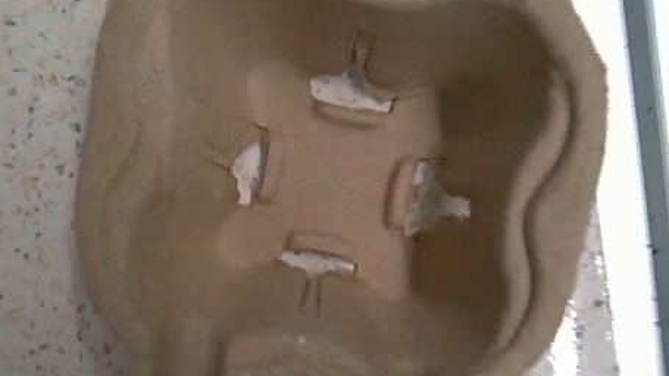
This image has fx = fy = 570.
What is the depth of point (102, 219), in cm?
11.8
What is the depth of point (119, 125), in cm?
11.7
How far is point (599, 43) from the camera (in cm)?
15.5
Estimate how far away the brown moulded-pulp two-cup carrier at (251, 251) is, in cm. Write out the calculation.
True size ≈ 10.2 cm
Opposite edges: (76, 226), (567, 297)
Size in pixels = √((567 - 76)² + (297 - 226)²) = 496 px
Depth = focal length · true size / size in pixels = 570 · 10.2 / 496 = 11.7 cm
